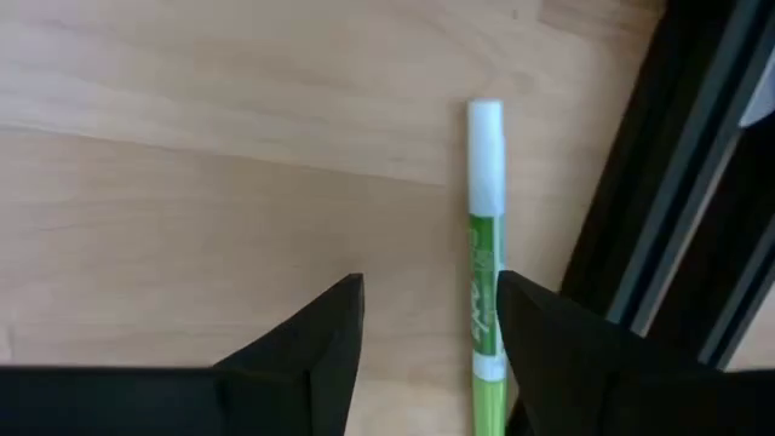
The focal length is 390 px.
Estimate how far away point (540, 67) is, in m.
0.114
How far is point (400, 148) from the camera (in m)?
0.111
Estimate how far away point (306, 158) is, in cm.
10.4
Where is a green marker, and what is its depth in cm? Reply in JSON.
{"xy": [484, 244], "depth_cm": 12.3}
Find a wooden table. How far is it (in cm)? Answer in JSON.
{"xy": [183, 159], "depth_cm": 9.4}
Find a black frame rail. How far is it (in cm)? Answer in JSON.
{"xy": [678, 195], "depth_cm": 12.5}
